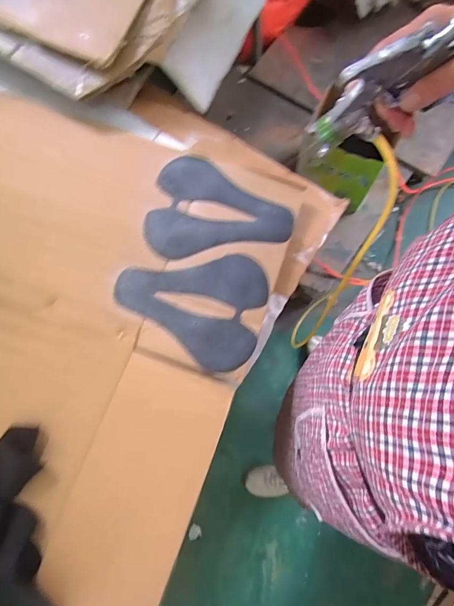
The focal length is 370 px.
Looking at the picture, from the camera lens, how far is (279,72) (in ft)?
4.356

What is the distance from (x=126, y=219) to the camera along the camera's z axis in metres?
0.668

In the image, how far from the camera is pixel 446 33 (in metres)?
0.273

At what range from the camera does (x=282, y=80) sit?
4.381ft

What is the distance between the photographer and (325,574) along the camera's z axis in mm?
1130

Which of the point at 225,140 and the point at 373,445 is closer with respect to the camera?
the point at 373,445

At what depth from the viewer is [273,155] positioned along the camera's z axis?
1.423m

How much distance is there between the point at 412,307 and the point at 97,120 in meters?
0.642

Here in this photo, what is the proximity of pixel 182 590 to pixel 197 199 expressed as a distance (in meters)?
1.167

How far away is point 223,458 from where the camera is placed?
4.087 ft

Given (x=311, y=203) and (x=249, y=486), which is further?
(x=249, y=486)

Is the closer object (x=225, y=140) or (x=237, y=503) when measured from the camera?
(x=225, y=140)

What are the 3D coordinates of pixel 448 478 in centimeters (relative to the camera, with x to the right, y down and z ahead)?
(12.0, 9.5, 19.5)

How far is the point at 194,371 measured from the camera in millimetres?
574

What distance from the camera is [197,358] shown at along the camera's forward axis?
0.586 m

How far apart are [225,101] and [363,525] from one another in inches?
53.23

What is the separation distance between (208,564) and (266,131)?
4.894 ft

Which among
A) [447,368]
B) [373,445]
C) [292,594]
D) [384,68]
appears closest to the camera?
[447,368]

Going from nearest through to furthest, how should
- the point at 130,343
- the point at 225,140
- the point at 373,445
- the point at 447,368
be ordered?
the point at 447,368 < the point at 373,445 < the point at 130,343 < the point at 225,140

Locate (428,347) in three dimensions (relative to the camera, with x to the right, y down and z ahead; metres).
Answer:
(0.134, 0.029, 0.238)

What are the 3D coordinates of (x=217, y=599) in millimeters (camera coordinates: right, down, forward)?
(-27, 907, 1134)

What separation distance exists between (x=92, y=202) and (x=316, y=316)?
2.755 ft
